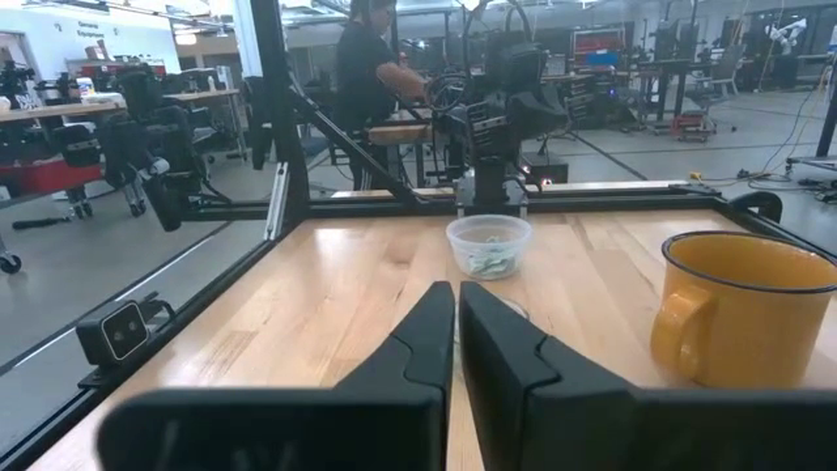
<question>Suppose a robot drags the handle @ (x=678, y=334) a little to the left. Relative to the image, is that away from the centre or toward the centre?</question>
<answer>toward the centre</answer>
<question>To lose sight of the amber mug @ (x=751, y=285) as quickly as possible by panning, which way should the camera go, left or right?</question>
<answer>left</answer>
